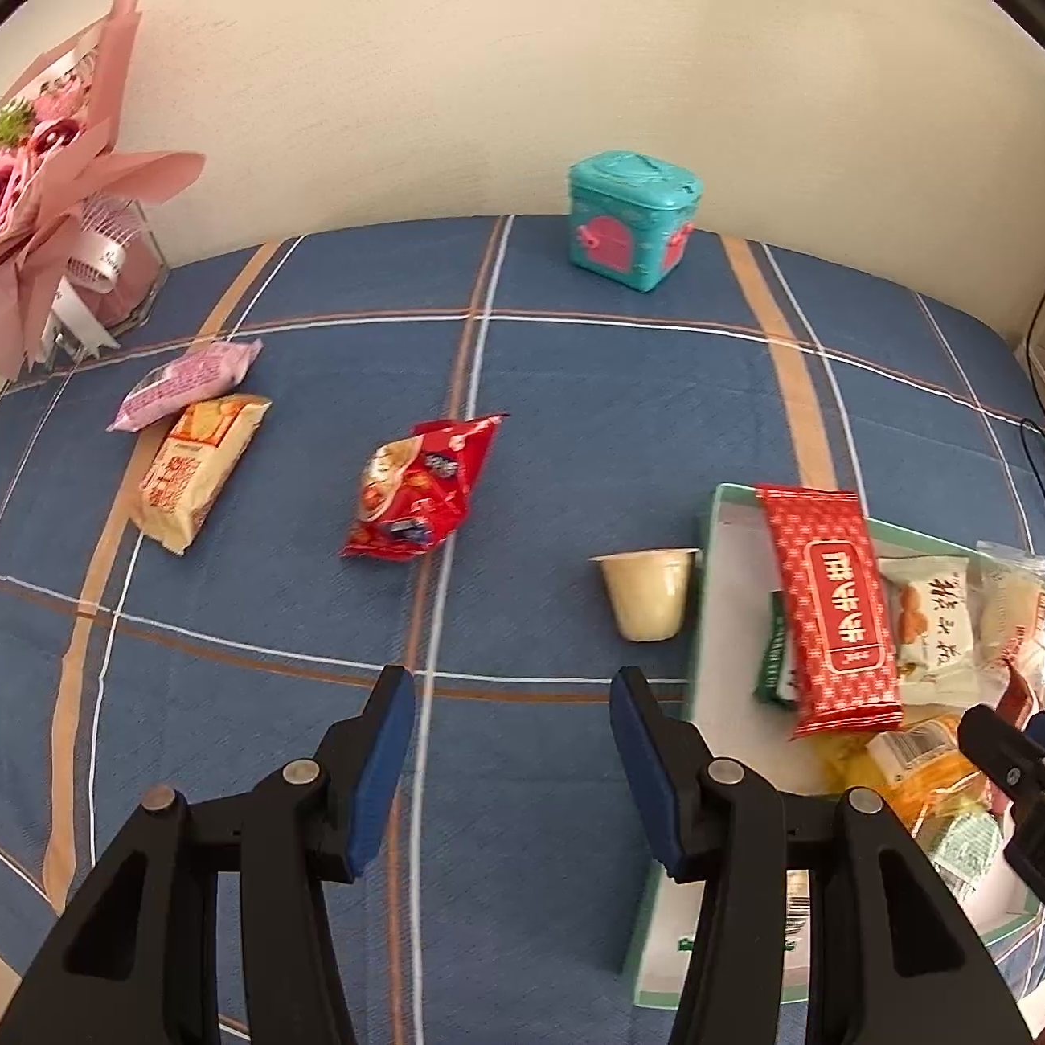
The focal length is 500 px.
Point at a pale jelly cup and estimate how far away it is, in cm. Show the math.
Position in the image: (648, 596)
Opposite edges: (644, 550), (651, 642)
Size in pixels = √((651 - 644)² + (642 - 550)²) = 92 px
Real size ≈ 3.8 cm
Distance from the camera = focal length · real size / size in pixels = 500 · 3.8 / 92 = 20.7 cm
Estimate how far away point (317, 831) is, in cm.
6.3
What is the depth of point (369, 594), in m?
0.226
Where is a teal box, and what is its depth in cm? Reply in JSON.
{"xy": [632, 222], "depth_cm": 26.1}
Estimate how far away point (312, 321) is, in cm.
30.7
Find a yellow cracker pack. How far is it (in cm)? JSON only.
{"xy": [202, 471], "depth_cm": 22.7}
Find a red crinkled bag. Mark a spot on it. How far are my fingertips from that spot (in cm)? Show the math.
Where the fingertips would meet: pixel (507, 681), depth ≈ 13.1 cm
Red crinkled bag: pixel (423, 491), depth ≈ 20.1 cm
Forward = object depth - fingertip depth = 20.1 - 13.1 = 7.0 cm
Right of the fingertips ≈ -3.5 cm
Down from the fingertips ≈ -6.0 cm
Straight-line distance = √(forward² + right² + down²) = √(7.0² + (-3.5)² + (-6.0)²) = 9.9 cm
